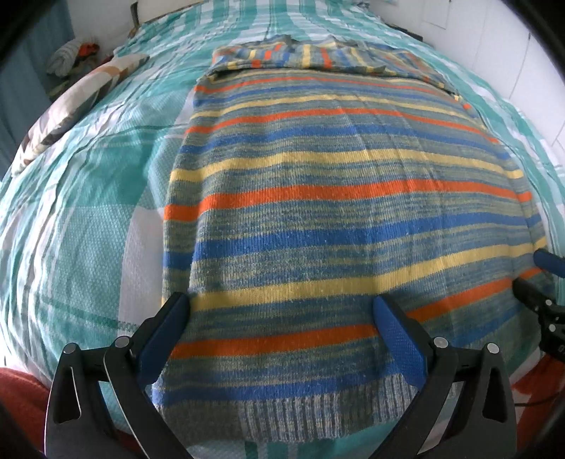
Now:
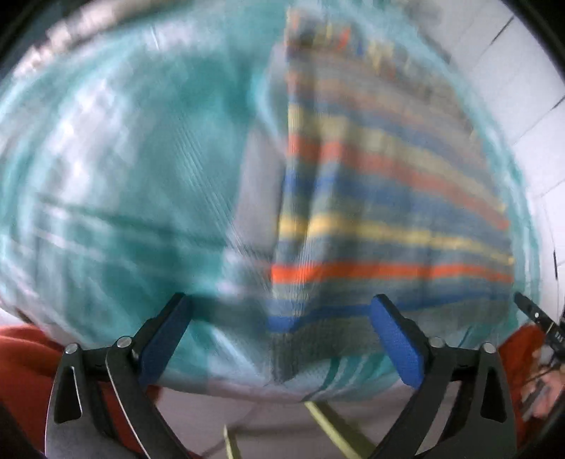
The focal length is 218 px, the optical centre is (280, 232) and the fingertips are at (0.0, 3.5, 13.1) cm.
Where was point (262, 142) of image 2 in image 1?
[144, 214]
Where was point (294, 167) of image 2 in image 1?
[168, 234]
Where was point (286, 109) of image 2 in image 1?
[174, 164]
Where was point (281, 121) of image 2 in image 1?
[165, 181]
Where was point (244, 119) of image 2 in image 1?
[131, 197]
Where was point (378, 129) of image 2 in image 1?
[286, 141]
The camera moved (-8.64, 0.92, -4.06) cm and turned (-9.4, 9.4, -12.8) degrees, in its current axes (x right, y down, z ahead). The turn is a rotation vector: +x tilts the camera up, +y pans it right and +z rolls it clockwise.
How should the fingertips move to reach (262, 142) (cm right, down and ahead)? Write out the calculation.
Match in image 1: (144, 214)
Lens distortion: too large to triangulate
Estimated depth ~ 13.8 cm
Right of the camera ~ -1.2 cm
Down from the camera ~ -6.1 cm
From the fingertips = (right, down, depth) - fingertips = (-1.2, -6.1, 13.8) - (0.0, 3.5, 13.1) = (-1.2, -9.6, 0.7) cm
Would closing now pinch that exact spot? no
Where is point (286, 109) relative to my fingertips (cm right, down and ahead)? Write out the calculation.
Match in image 1: (174, 164)
Lens distortion: too large to triangulate
Estimated depth ~ 15.3 cm
Right of the camera ~ 0.5 cm
Down from the camera ~ -9.7 cm
From the fingertips = (right, down, depth) - fingertips = (0.5, -9.7, 15.3) - (0.0, 3.5, 13.1) = (0.5, -13.2, 2.2) cm
Would closing now pinch that exact spot? no
